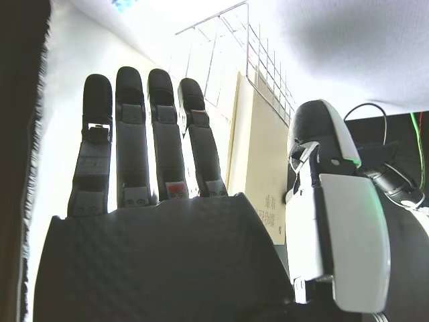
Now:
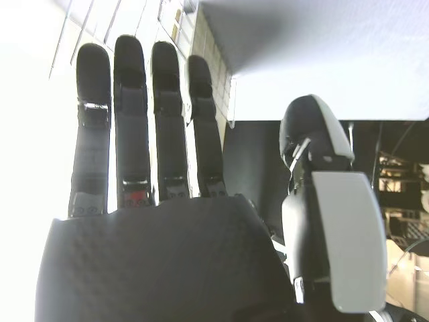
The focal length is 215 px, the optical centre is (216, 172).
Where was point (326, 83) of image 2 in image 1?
[391, 84]
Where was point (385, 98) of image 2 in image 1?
out of view
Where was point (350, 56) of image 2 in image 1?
[416, 57]
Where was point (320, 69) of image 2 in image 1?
[383, 73]
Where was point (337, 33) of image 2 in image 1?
[399, 42]
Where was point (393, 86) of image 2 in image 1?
out of view
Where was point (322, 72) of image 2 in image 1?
[386, 76]
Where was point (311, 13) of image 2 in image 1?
[370, 31]
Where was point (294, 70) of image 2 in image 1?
[356, 78]
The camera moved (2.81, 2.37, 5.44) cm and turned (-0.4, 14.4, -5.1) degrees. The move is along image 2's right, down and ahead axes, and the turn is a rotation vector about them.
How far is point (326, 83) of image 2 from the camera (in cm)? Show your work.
Match in image 1: (391, 84)
Lens distortion: too large to triangulate
Estimated depth ~ 37.8 cm
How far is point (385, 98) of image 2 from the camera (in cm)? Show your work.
Match in image 1: out of view, so can't triangulate
Estimated depth ~ 39.4 cm
